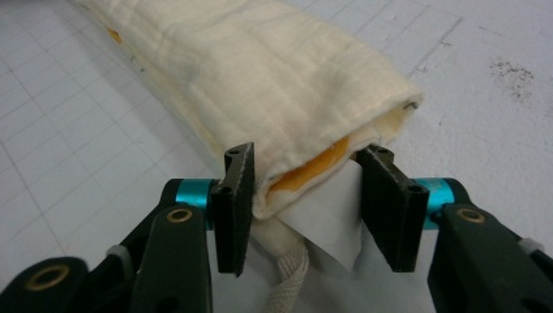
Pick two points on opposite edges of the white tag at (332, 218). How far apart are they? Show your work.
Real size ≈ 2.4 cm
Opposite edges: (315, 242), (359, 181)
Size in pixels = sqrt((359 - 315)^2 + (242 - 181)^2) = 75 px
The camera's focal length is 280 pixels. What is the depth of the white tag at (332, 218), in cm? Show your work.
Distance = focal length * real size / size in pixels = 280 * 2.4 / 75 = 9.0 cm
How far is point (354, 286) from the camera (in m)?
0.093
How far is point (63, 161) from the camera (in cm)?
13.7
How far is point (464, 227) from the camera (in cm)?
6.1
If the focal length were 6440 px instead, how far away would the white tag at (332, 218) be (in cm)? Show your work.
Distance = focal length * real size / size in pixels = 6440 * 2.4 / 75 = 206.1 cm
